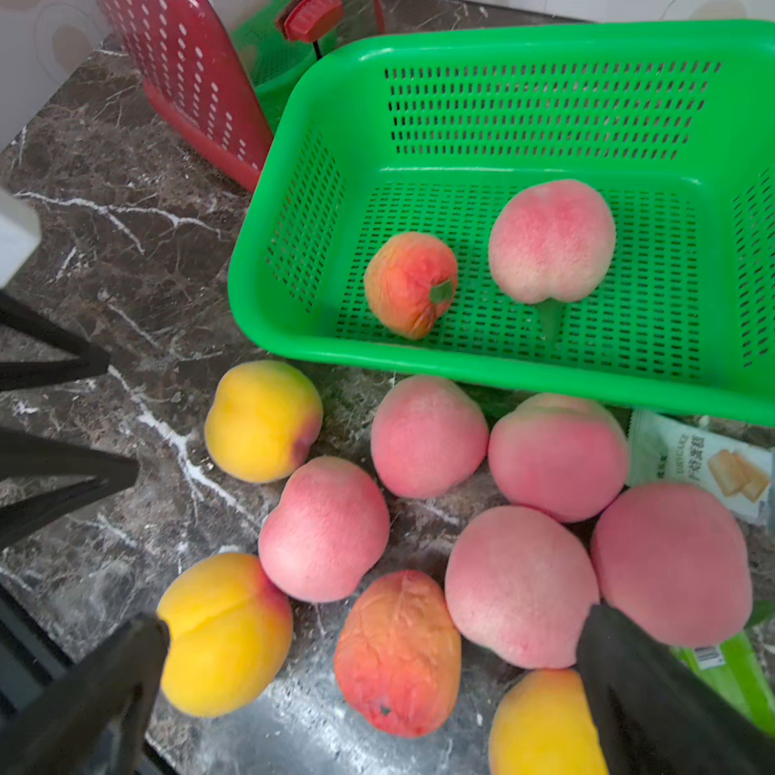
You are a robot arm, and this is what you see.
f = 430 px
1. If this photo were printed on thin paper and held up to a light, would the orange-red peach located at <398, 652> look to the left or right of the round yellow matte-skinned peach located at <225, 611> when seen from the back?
Left.
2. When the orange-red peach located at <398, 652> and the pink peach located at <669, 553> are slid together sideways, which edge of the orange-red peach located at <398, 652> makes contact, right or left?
Right.
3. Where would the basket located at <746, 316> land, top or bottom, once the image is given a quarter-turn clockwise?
Bottom.
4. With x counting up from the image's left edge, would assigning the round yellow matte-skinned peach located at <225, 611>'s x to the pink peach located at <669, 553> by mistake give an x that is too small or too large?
Too small.
